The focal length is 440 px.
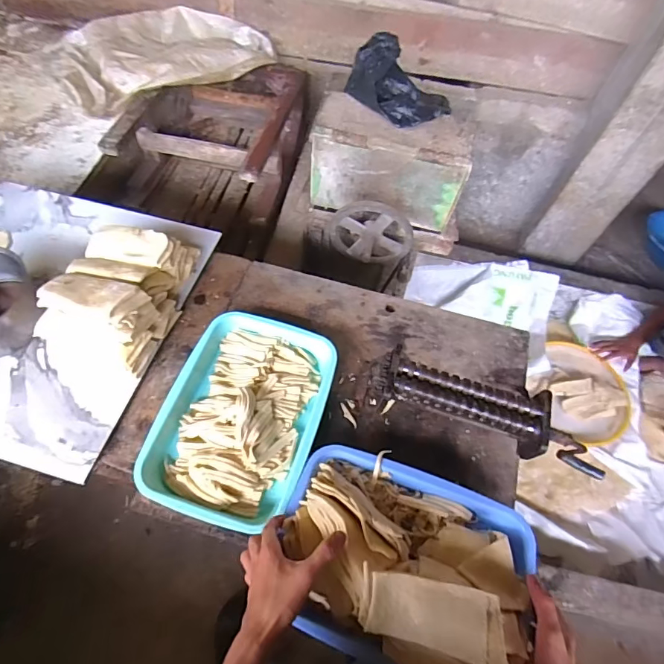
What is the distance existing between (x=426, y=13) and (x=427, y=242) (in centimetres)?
88.8

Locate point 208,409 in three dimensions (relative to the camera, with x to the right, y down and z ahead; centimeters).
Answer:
(-18.9, 11.7, 67.7)

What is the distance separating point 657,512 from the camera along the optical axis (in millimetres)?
1471

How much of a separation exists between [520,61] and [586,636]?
1872 mm

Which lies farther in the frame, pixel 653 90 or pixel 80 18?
pixel 80 18

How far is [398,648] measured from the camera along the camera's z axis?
19.57 inches

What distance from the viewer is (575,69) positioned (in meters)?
1.536

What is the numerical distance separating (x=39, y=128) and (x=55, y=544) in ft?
4.133

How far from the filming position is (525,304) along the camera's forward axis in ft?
5.605

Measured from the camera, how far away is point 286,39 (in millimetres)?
1570

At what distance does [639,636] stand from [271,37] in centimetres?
222.0

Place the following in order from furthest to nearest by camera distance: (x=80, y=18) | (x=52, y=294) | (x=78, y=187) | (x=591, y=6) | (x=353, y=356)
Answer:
(x=80, y=18)
(x=591, y=6)
(x=78, y=187)
(x=353, y=356)
(x=52, y=294)

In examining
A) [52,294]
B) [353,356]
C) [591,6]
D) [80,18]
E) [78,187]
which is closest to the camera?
[52,294]

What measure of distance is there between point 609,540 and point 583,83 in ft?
5.019

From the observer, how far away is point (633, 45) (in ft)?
4.742

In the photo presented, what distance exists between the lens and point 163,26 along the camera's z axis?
5.107 feet

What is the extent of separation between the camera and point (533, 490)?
1.417 m

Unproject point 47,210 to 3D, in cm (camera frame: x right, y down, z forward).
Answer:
(-57.4, -24.5, 89.6)

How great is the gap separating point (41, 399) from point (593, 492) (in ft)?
5.168

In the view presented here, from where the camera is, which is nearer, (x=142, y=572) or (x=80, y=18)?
(x=142, y=572)

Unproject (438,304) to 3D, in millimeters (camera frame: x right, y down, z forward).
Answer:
(419, -107, 1755)

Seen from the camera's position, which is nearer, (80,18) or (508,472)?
(508,472)

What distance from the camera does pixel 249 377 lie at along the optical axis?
2.302 feet
